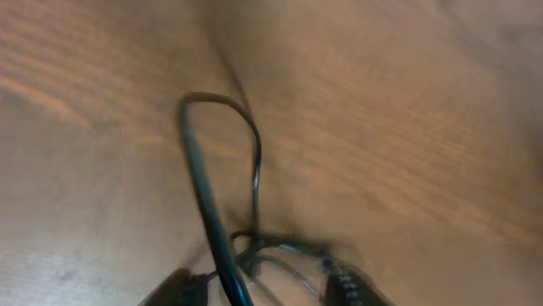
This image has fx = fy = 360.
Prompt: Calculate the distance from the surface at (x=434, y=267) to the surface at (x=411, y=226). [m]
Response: Just about 0.051 m.

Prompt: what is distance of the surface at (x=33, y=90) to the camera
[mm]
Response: Looks like 257 mm.

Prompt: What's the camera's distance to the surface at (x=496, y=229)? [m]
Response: Approximately 0.403 m.

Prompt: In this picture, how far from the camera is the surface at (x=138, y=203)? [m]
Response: Estimated at 0.275 m.

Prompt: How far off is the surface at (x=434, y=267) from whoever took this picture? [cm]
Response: Depth: 36.8 cm.

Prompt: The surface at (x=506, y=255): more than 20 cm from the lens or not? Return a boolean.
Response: true

